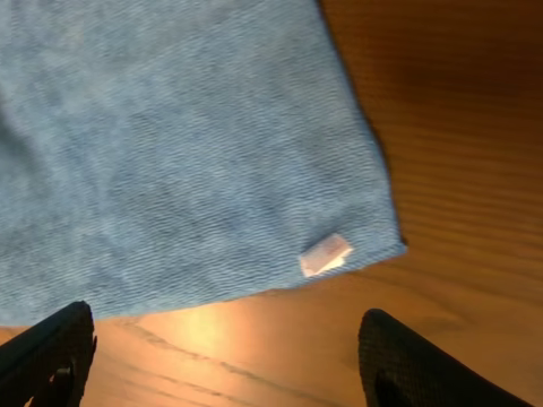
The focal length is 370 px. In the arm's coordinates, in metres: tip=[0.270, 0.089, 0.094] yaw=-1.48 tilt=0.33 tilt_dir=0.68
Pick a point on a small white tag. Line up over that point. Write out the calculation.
Small white tag: at (327, 253)
Where the gripper would land: (262, 237)
Error right in the image: about 0.034 m
Error up in the image: about -0.007 m
Image right, in the arm's axes = (cos(yaw), sin(yaw)) = (cos(-1.48), sin(-1.48)) = (0.091, -0.996)
Image up, in the arm's axes = (-sin(yaw), cos(yaw)) = (0.996, 0.091)
Move = error right * image right + error up * image up = 0.034 * (0.091, -0.996) + (-0.007) * (0.996, 0.091) = (-0.004, -0.035) m
Target = tip + move = (0.270, 0.089) + (-0.004, -0.035) = (0.266, 0.054) m
Length of the move = sqrt((-0.004)^2 + (-0.035)^2) = 0.035 m
Lined up already (within 0.02 m)? 0.035 >= 0.02, so no
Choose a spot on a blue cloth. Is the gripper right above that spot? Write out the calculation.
Blue cloth: at (121, 145)
Where the gripper would land: (262, 237)
Error right in the image: about -0.080 m
Error up in the image: about 0.048 m
Image right, in the arm's axes = (cos(yaw), sin(yaw)) = (cos(-1.48), sin(-1.48)) = (0.091, -0.996)
Image up, in the arm's axes = (-sin(yaw), cos(yaw)) = (0.996, 0.091)
Move = error right * image right + error up * image up = -0.080 * (0.091, -0.996) + 0.048 * (0.996, 0.091) = (0.041, 0.084) m
Target = tip + move = (0.270, 0.089) + (0.041, 0.084) = (0.311, 0.173) m
Length of the move = sqrt(0.041^2 + 0.084^2) = 0.093 m
Lined up (within 0.02 m)? 0.093 >= 0.02, so no
